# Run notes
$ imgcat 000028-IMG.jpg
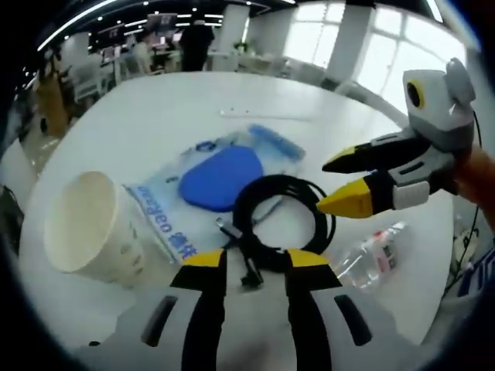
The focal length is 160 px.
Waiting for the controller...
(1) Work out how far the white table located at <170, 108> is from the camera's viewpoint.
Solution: 31.9 cm
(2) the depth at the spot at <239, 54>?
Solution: 236.7 cm
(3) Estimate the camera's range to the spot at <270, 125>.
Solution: 32.6 cm
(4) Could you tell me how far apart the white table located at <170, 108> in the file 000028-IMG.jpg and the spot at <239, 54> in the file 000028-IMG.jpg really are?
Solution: 297.9 cm
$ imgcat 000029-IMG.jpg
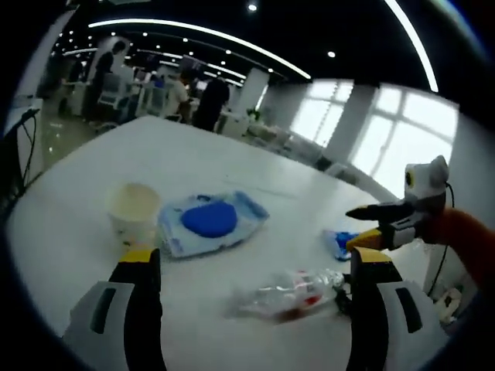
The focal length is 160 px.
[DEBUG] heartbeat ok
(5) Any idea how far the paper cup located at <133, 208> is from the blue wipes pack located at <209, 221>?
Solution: 14.6 cm
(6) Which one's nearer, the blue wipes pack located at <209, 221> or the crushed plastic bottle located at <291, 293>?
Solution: the crushed plastic bottle
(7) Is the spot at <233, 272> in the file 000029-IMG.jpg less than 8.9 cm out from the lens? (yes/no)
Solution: no
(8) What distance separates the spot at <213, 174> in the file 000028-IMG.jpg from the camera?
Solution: 18.1 cm
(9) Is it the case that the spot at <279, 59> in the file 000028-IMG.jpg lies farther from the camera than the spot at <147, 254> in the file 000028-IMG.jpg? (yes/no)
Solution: yes
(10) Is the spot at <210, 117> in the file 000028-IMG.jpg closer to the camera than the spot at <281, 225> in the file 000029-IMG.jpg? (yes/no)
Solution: yes
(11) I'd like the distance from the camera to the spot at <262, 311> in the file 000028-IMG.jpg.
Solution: 10.2 cm
